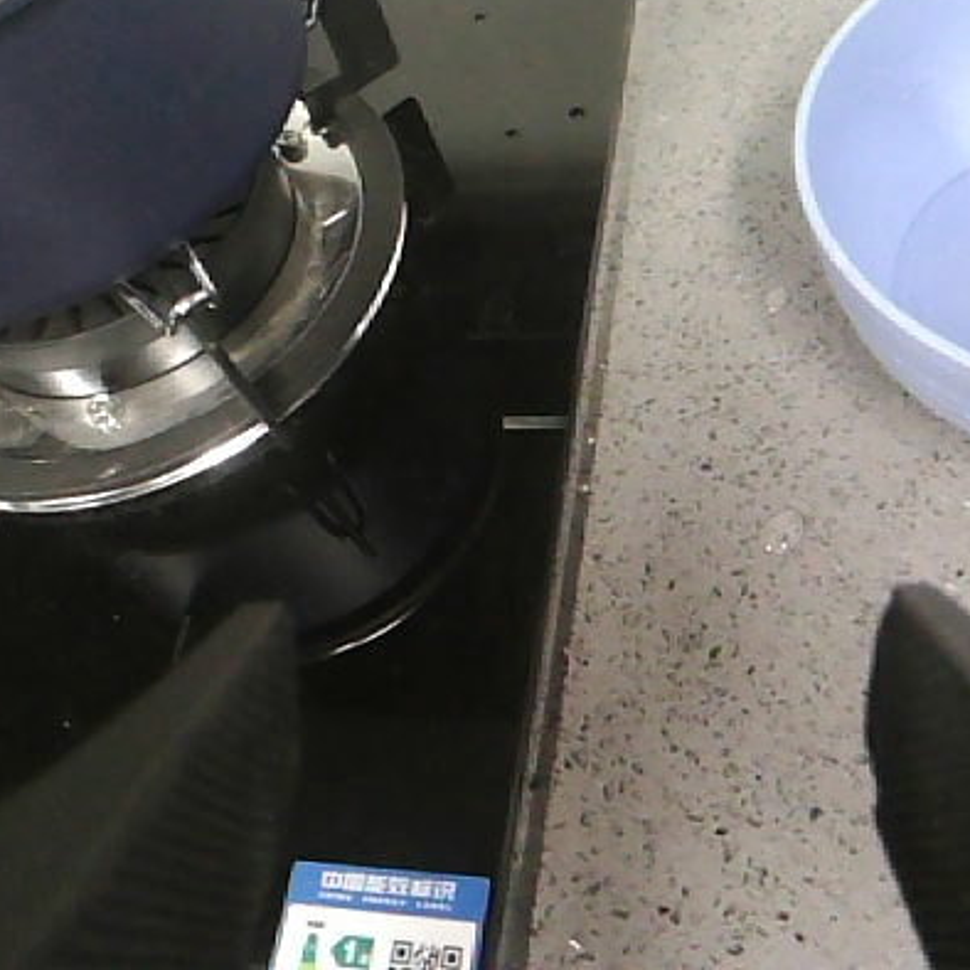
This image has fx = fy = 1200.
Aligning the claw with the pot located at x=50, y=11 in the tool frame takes 10.9 centimeters to the left and 4.9 centimeters up.
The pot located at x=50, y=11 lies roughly 19.9 centimeters from the fingertips.
